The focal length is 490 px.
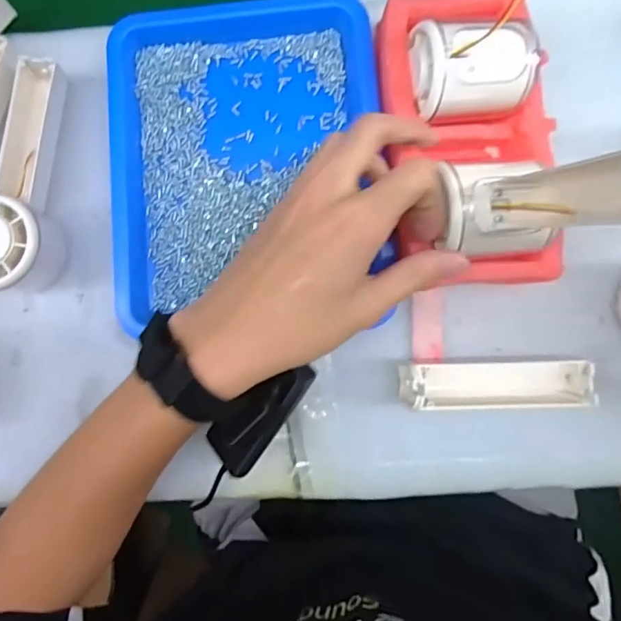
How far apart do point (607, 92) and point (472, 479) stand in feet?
0.892

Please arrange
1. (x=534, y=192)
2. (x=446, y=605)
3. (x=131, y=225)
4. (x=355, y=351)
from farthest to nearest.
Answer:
(x=446, y=605) > (x=355, y=351) > (x=131, y=225) > (x=534, y=192)

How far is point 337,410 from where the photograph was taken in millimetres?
337

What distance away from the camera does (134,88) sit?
0.309 m

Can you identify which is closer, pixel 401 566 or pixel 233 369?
pixel 233 369

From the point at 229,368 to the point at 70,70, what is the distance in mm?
250

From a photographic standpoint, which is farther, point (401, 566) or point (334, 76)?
point (401, 566)

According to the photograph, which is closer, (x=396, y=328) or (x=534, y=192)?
(x=534, y=192)

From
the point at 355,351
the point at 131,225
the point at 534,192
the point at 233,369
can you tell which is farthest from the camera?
the point at 355,351

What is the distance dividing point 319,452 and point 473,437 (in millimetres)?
95

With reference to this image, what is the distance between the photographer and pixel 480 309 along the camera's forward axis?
344mm

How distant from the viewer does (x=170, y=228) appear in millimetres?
319

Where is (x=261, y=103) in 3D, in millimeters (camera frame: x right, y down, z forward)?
(-35, -145, 324)

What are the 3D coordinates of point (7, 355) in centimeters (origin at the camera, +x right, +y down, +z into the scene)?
(-20.7, 3.1, 31.2)

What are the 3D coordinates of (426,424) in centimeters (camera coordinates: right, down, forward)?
(6.7, 6.7, 33.7)

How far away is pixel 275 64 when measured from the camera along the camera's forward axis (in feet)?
1.061

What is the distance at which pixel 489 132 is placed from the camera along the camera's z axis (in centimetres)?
30.3

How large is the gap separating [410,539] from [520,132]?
0.971ft

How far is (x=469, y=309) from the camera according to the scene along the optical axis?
342 mm

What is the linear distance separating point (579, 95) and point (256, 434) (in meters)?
0.317

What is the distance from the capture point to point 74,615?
29.8 cm

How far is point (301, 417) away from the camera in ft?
1.097

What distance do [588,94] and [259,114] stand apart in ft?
0.745
